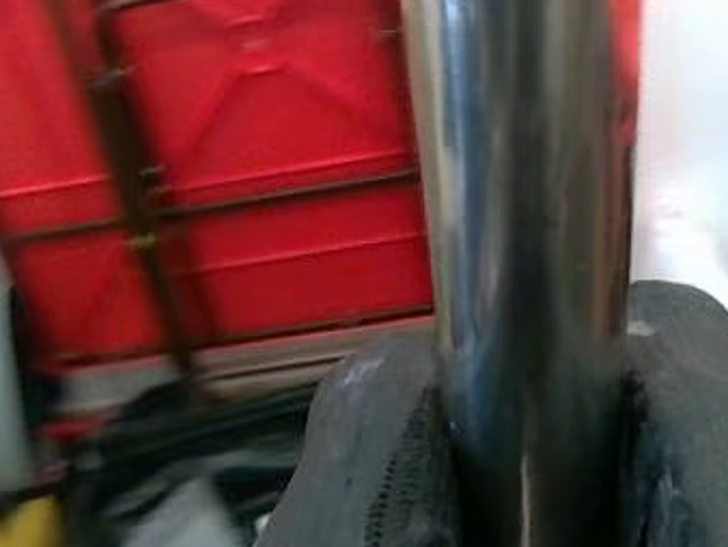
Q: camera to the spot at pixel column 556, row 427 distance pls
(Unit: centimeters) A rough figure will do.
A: 7 cm
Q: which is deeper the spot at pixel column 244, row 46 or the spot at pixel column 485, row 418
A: the spot at pixel column 244, row 46
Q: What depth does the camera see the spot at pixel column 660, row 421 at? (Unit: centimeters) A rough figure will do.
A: 7 cm
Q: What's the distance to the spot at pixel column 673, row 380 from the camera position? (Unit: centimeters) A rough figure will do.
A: 8 cm
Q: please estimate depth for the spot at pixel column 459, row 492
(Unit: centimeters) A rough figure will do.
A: 8 cm
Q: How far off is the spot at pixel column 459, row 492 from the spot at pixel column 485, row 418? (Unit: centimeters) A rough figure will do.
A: 1 cm
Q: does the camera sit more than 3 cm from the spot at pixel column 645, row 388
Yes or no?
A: yes
